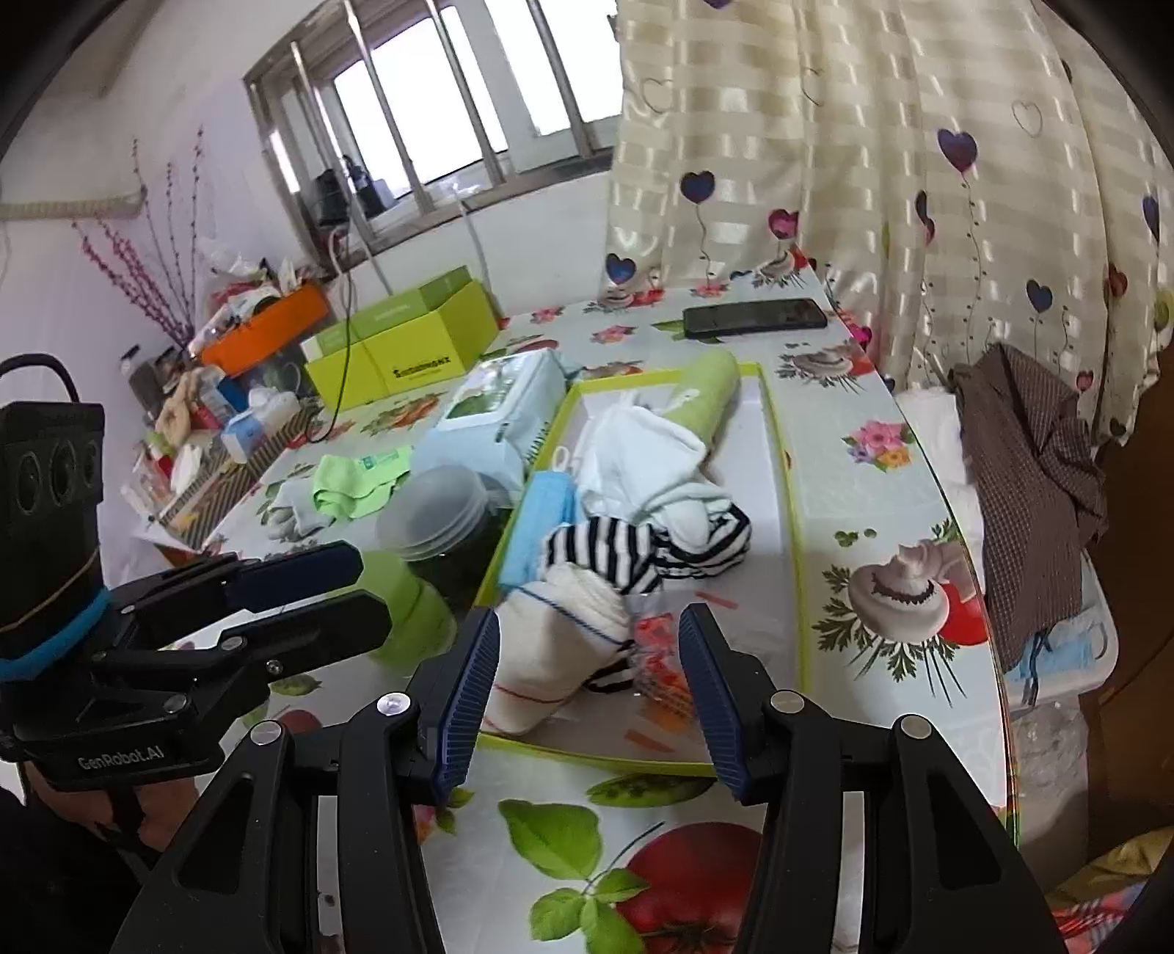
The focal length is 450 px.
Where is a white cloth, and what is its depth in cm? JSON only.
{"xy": [564, 627], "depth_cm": 17.0}
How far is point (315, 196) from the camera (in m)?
0.61
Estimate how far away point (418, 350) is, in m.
0.55
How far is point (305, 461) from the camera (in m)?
0.53
